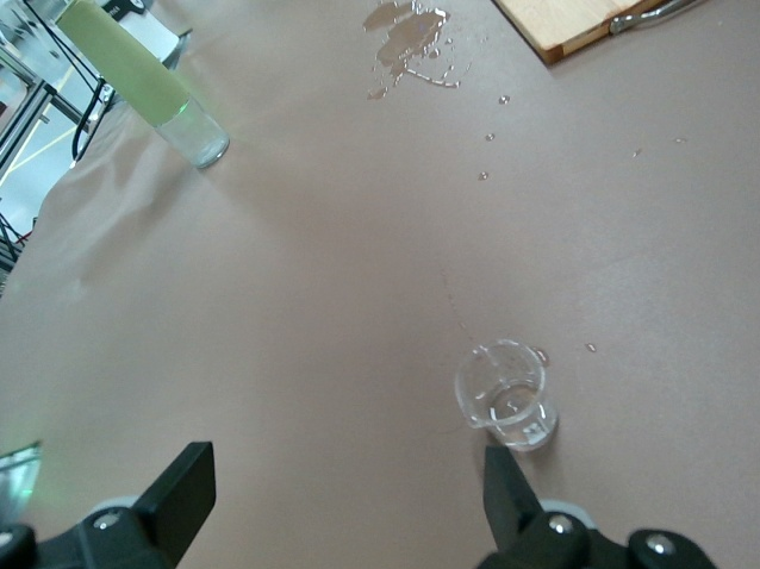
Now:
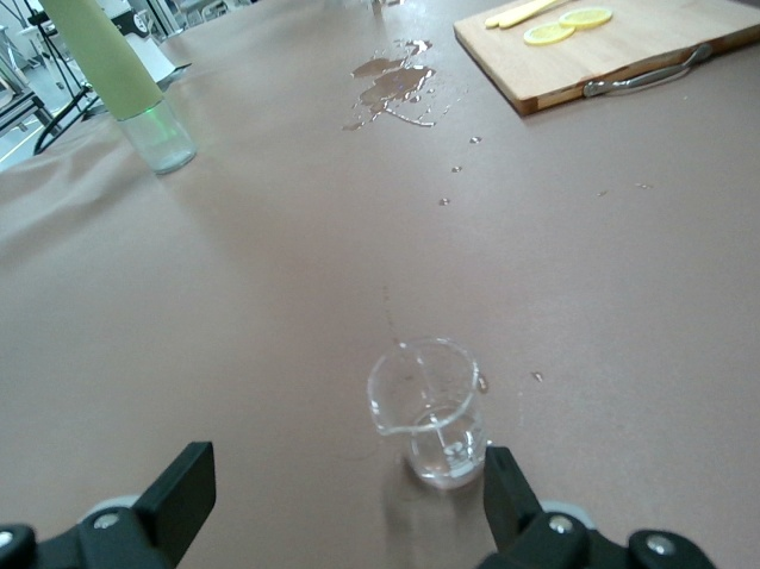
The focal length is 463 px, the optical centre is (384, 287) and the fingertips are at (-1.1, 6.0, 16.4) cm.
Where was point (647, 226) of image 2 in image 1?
[684, 186]
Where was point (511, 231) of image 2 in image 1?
[552, 203]
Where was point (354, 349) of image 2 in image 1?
[426, 335]
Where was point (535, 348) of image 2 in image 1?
[586, 320]
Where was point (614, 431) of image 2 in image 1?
[661, 393]
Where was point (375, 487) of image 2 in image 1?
[467, 454]
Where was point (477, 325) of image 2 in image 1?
[531, 303]
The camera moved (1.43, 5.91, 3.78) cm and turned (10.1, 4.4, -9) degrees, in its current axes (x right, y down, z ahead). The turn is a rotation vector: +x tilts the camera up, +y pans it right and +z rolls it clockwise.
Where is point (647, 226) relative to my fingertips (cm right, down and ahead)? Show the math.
Match in image 1: (684, 186)
Lens distortion: small
With the camera's turn undone = (684, 186) rotated by (-10.1, -4.4, 9) degrees = (637, 314)
Shift in y = 314 − 226 = 88 px
Pixels from centre = 314 − 287 = 27 px
Depth = (focal length × move down − pixels from centre × move ahead) / shift = (463 × 5.91 − 27 × 3.78) / 88 = (2736.33 − 102.06) / 88 = 2634.27 / 88 = 29.9 cm
Right of the camera ≈ 17.1 cm
Down from the camera ≈ -4.0 cm
From the fingertips = (right, down, depth) − fingertips = (17.1, -4.0, 29.9) − (-1.1, 6.0, 16.4) = (18.2, -10.0, 13.5) cm
Would closing now pinch that exact spot? no
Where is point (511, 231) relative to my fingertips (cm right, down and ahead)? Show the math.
Match in image 1: (552, 203)
Lens distortion: small
With the camera's turn undone = (552, 203) rotated by (-10.1, -4.4, 9) degrees = (516, 310)
Shift in y = 310 − 231 = 79 px
Pixels from centre = 310 − 287 = 23 px
Depth = (focal length × move down − pixels from centre × move ahead) / shift = (463 × 5.91 − 23 × 3.78) / 79 = (2736.33 − 86.94) / 79 = 2649.39 / 79 = 33.5 cm
Right of the camera = (x − centre x) × depth / focal length = (511 − 384) × 33.5 / 463 = 9.2 cm
Down from the camera = (y − centre y) × depth / focal length = (231 − 287) × 33.5 / 463 = -4.1 cm
From the fingertips = (right, down, depth) − fingertips = (9.2, -4.1, 33.5) − (-1.1, 6.0, 16.4) = (10.3, -10.1, 17.1) cm
Would closing now pinch that exact spot? no
